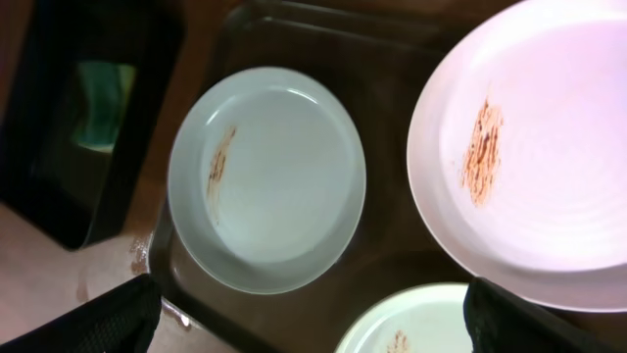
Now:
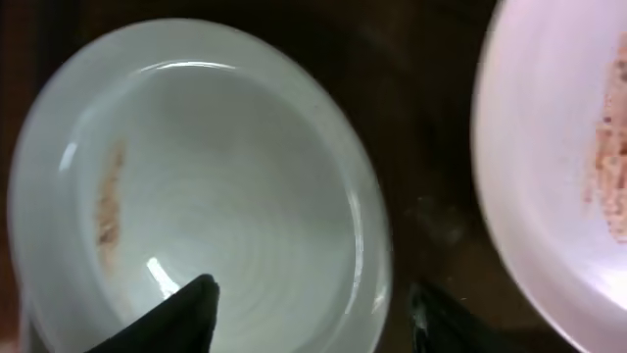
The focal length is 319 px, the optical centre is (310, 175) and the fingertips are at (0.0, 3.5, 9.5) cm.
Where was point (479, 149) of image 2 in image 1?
[408, 145]
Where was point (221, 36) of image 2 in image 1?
[305, 80]
